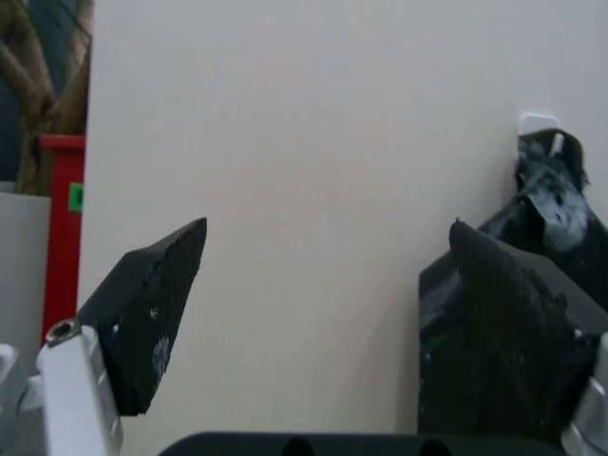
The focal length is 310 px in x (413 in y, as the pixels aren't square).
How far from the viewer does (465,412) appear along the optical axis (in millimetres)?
363

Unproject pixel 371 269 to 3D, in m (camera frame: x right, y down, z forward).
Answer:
(0.093, 0.039, 0.410)

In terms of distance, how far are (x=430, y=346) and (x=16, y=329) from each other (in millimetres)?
914

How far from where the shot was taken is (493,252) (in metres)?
0.10

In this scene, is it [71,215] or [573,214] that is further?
[71,215]

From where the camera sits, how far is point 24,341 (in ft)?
2.39

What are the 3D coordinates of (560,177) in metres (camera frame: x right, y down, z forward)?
(0.304, -0.047, 0.359)

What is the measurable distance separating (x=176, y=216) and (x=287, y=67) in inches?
8.27

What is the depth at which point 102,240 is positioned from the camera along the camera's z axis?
416 millimetres

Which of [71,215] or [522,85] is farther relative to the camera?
[71,215]

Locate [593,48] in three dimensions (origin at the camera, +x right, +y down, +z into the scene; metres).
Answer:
(0.386, -0.180, 0.406)

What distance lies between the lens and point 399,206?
408 mm

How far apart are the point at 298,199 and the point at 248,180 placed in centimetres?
7.0

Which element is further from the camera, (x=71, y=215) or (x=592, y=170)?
(x=71, y=215)

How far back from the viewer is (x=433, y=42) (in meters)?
0.41

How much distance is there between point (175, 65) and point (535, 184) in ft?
1.53

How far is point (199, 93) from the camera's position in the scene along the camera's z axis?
0.41 meters

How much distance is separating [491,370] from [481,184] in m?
0.18

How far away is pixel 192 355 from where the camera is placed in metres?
0.42

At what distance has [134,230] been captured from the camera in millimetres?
414

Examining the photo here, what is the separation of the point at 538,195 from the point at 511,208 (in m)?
0.03
